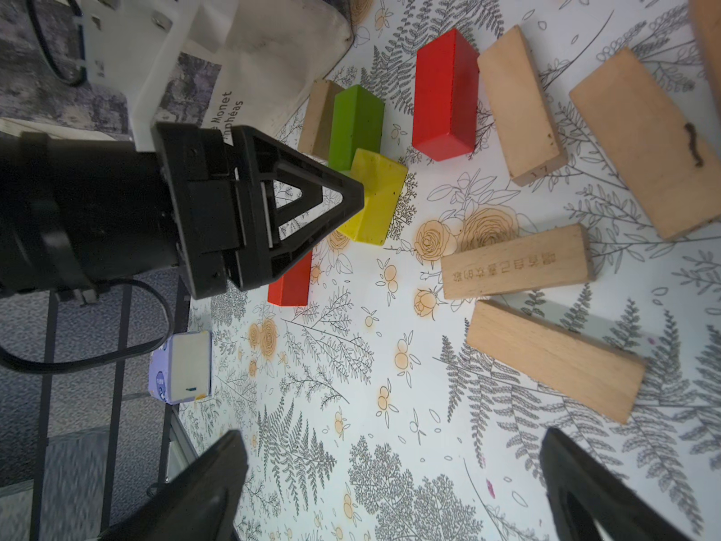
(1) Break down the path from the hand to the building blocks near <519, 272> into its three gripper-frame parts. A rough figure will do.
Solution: Looks like 6 cm right, 2 cm up and 7 cm forward.
